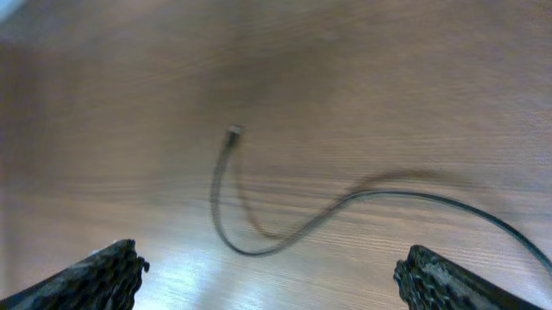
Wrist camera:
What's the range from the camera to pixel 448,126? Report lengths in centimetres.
21.4 cm.
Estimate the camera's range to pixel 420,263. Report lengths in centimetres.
8.6 cm.
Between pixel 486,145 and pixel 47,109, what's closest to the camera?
Pixel 486,145.
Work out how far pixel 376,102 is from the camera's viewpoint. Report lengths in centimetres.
24.0 cm.
